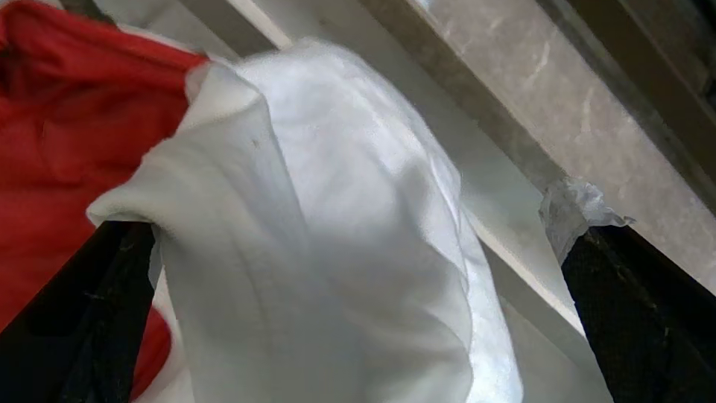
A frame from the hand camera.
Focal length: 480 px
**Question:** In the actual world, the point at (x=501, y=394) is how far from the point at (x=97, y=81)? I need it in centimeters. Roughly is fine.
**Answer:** 23 cm

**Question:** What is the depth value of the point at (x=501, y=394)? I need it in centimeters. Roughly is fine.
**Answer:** 23 cm

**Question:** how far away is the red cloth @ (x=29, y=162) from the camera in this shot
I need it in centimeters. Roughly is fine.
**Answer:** 18 cm

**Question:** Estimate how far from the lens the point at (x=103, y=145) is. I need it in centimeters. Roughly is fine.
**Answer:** 18 cm

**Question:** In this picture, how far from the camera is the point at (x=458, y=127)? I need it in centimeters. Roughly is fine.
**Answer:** 47 cm

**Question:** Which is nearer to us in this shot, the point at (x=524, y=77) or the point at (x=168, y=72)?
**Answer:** the point at (x=168, y=72)

